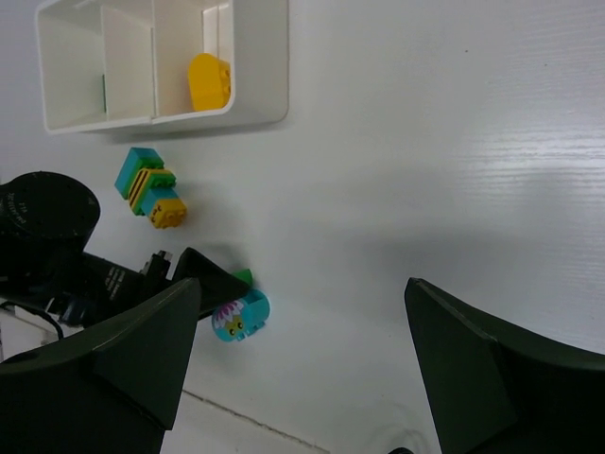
For this image, is pixel column 298, row 415 less than 18 cm away from the camera?
=> Nope.
Report the depth value at pixel column 582, row 152.
=> 24.6 cm.
how about pixel column 482, row 303, is it farther than 20 cm from the camera
=> Yep.
Give me the range from the camera to pixel column 500, row 311.
=> 28.3 cm.
Measure how far pixel column 54, row 225 and pixel column 582, row 152 are from each other.
=> 35.6 cm.
distance camera pixel column 193, row 122
=> 34.0 cm.
distance from pixel column 193, row 122 to pixel column 558, row 217?
=> 30.6 cm.
